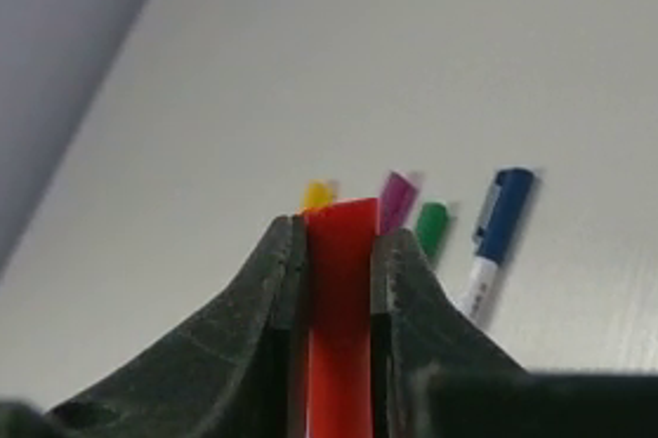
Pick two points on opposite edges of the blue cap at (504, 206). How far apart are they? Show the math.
True size ≈ 3.8 cm
Opposite edges: (485, 257), (518, 169)
Apparent size = √((518 − 485)² + (257 − 169)²) = 94 px
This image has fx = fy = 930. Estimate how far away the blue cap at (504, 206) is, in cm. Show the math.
Depth = focal length × true size / apparent size = 930 × 3.8 / 94 = 37.6 cm
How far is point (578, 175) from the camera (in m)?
0.362
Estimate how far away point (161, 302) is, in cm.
53.8
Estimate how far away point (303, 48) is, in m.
0.582
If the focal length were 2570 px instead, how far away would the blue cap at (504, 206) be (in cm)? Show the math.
Depth = focal length × true size / apparent size = 2570 × 3.8 / 94 = 103.9 cm
